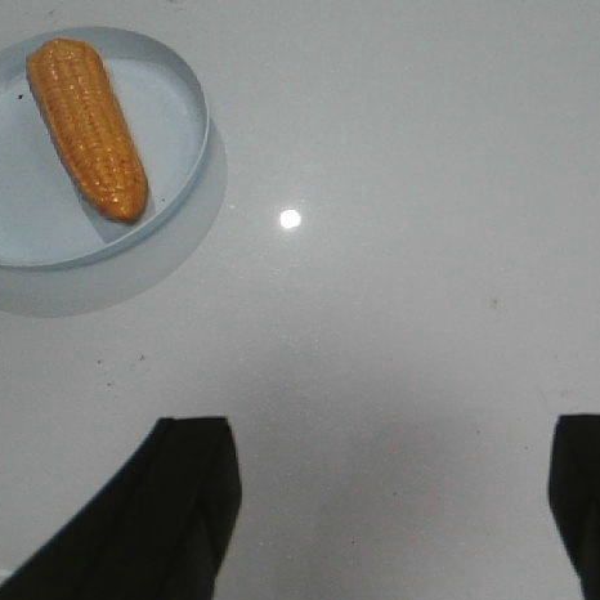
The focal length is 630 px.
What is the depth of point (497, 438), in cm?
33.3
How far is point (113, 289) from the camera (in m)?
0.374
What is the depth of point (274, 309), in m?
0.366
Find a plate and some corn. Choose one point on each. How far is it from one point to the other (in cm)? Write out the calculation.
Plate: pixel (31, 222), depth: about 39.4 cm
Corn: pixel (75, 97), depth: about 38.3 cm
Offset across the image: about 8.0 cm
Depth offset = 39.4 - 38.3 = 1.1 cm
Distance = sqrt(offset across the image^2 + depth offset^2) = sqrt(8.0^2 + 1.1^2) = 8.1 cm
